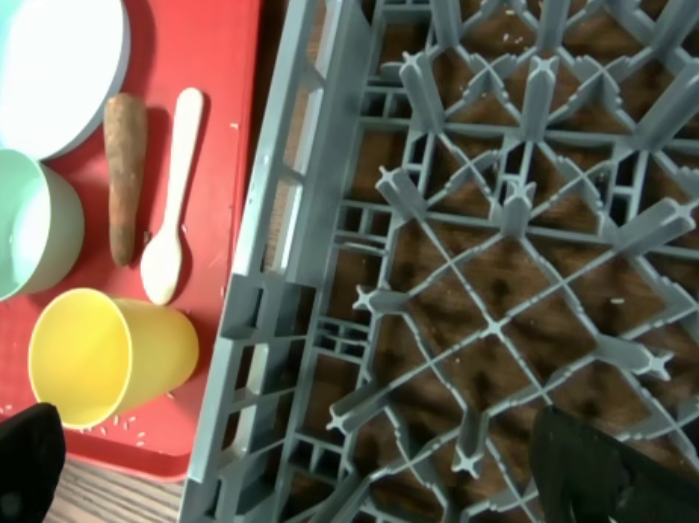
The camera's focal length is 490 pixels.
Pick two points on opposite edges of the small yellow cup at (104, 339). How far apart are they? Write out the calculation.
Physical span ~ 7.3 cm
Edge pixels: (82, 289), (134, 406)
Span in pixels = sqrt((134 - 82)**2 + (406 - 289)**2) = 128 px
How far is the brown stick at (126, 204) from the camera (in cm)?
35.2
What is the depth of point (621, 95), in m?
0.255
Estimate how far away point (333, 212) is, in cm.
29.3
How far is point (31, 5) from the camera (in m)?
0.439
